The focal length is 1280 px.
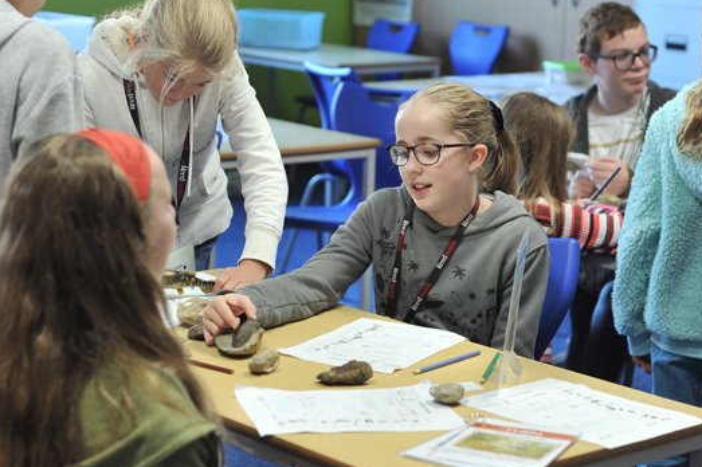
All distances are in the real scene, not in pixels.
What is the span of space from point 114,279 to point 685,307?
4.54 ft

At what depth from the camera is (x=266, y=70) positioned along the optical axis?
730cm

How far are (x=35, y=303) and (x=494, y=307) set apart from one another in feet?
3.85

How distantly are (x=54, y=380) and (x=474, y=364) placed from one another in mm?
892

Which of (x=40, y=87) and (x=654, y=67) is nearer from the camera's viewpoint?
(x=40, y=87)

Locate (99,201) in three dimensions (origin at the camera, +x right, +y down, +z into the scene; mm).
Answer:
(-226, -28, 1154)

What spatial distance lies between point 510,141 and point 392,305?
43 cm

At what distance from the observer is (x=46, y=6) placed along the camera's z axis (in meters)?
6.51

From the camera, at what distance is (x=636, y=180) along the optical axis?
2.38 m

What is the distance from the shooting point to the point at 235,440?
1.65 metres

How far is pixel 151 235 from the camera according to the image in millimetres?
1255

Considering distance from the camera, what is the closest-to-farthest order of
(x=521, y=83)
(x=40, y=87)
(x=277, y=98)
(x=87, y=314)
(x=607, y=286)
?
(x=87, y=314) → (x=40, y=87) → (x=607, y=286) → (x=521, y=83) → (x=277, y=98)

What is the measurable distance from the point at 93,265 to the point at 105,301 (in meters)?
0.04

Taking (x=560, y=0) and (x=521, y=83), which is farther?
(x=560, y=0)

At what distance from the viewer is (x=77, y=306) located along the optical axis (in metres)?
1.16

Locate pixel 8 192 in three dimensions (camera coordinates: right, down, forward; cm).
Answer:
(-31, -4, 117)

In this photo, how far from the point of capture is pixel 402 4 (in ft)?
25.0

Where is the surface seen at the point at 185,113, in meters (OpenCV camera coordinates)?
(-0.31, -0.23, 2.40)

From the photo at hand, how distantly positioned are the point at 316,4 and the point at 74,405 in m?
6.71

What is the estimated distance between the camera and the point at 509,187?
97.7 inches

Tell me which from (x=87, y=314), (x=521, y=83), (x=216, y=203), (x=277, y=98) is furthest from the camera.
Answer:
(x=277, y=98)

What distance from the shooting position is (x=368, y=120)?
14.2 ft

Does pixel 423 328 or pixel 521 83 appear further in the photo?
pixel 521 83
